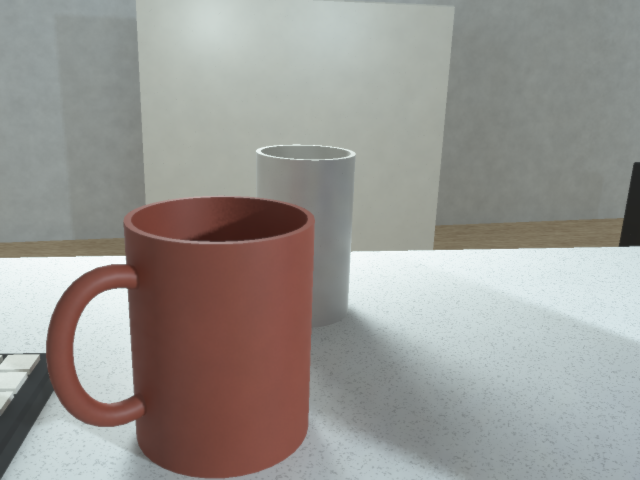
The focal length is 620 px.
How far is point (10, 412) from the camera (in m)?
0.283
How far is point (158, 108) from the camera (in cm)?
163.2
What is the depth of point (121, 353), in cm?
37.1
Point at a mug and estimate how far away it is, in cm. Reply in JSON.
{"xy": [205, 333], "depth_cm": 24.6}
